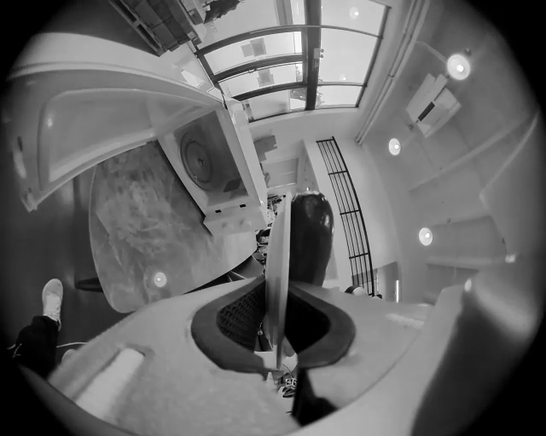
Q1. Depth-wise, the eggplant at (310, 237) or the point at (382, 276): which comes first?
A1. The eggplant at (310, 237).

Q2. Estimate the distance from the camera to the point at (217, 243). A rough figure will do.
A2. 55 cm.

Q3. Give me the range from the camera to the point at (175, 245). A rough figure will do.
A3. 33 cm.

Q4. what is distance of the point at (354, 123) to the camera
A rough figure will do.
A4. 351 cm.

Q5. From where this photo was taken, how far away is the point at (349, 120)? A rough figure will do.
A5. 343 cm.

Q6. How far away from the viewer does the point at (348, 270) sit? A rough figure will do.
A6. 366 cm.

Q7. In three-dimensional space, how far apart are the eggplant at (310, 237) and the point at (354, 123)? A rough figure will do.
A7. 562 cm.

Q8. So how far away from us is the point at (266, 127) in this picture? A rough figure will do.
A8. 357 cm.

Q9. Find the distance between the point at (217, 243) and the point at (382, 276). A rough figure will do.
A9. 550 cm.

